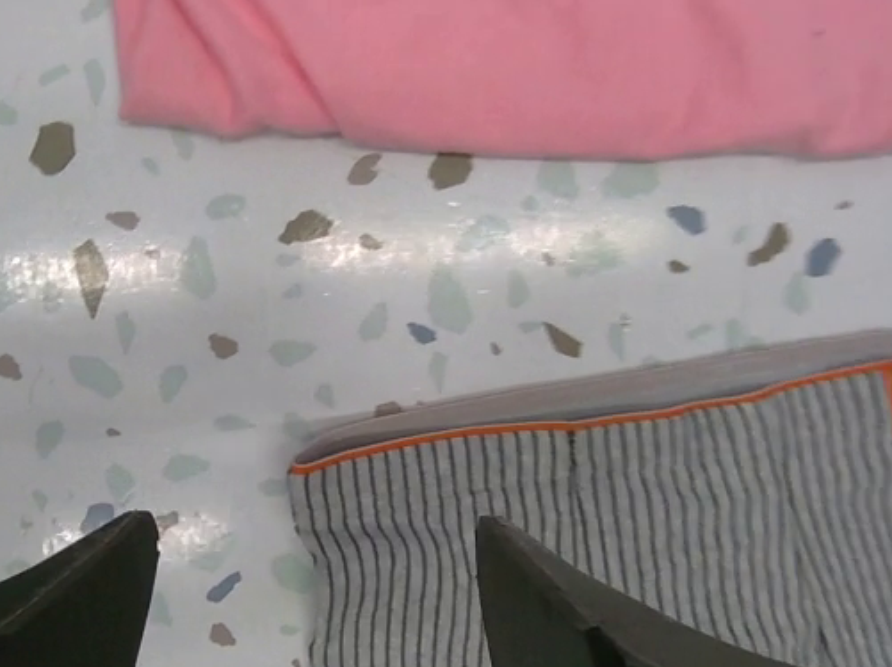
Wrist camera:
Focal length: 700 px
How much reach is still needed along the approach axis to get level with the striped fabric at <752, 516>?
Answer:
I'd say 7.4 cm.
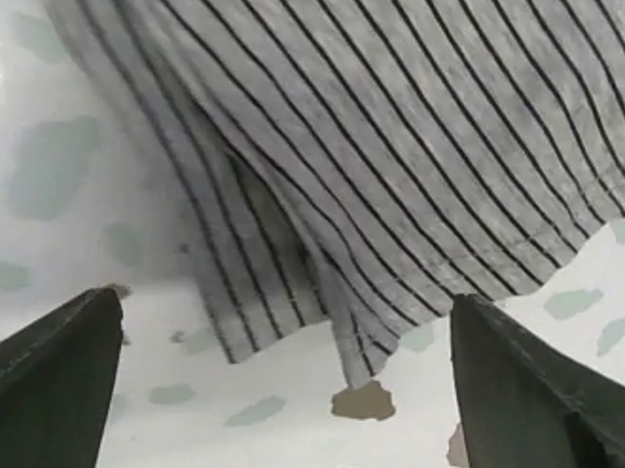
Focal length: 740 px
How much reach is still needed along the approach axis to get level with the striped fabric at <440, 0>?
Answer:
I'd say 5.6 cm.
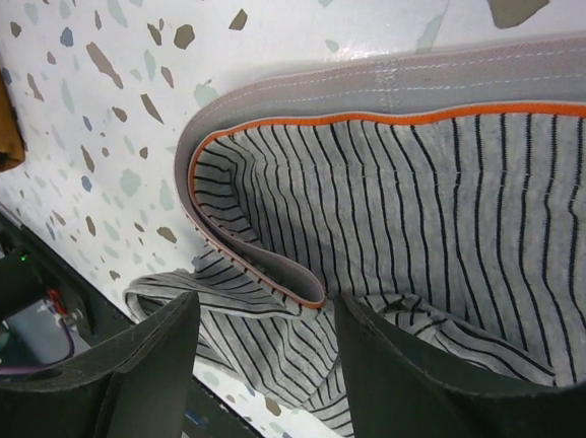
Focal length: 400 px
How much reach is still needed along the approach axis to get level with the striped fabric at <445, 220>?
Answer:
I'd say 0.7 cm.
